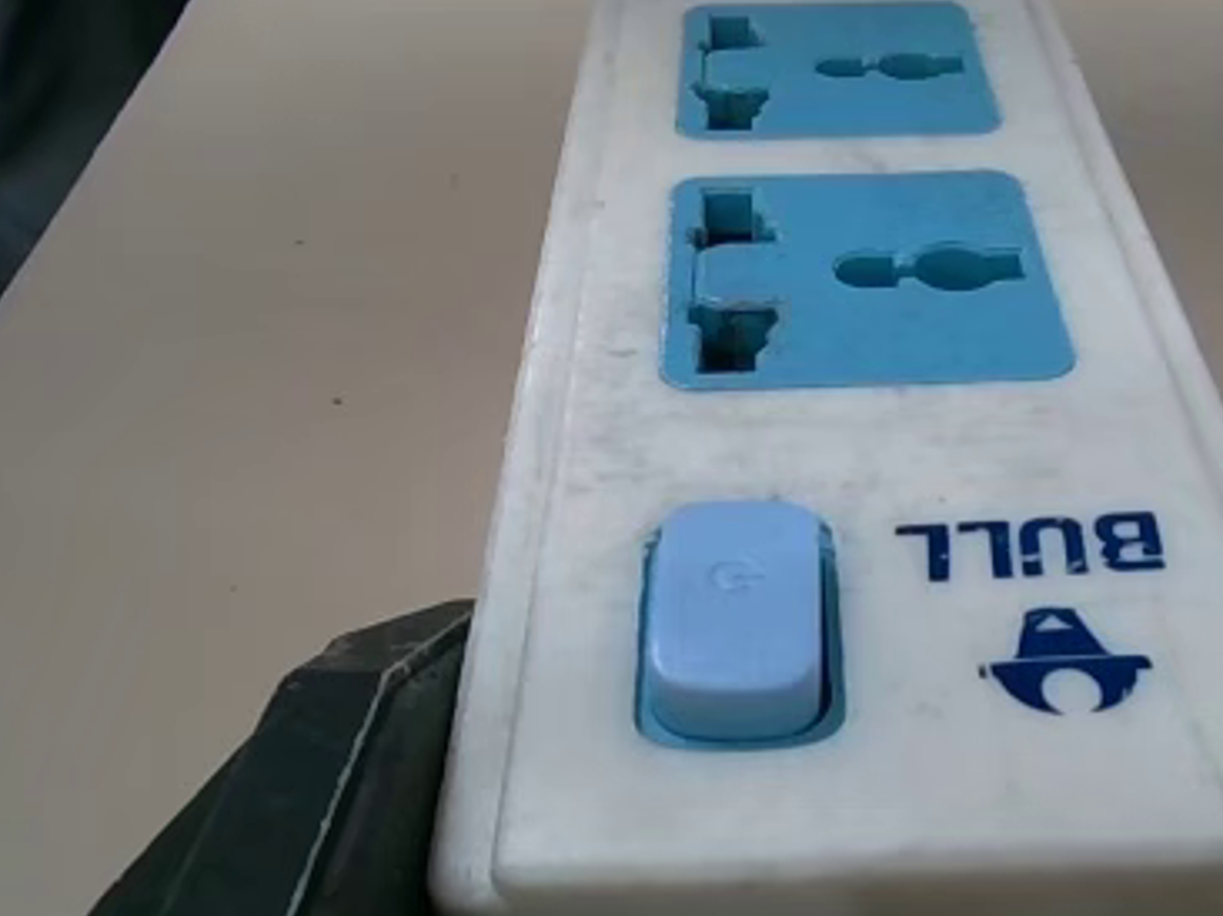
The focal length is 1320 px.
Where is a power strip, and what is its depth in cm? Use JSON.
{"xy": [907, 747], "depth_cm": 7.4}
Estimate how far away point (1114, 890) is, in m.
0.070
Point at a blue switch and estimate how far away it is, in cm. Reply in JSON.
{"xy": [736, 606], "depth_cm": 7.7}
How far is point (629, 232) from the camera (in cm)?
11.5
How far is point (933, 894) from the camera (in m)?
0.070
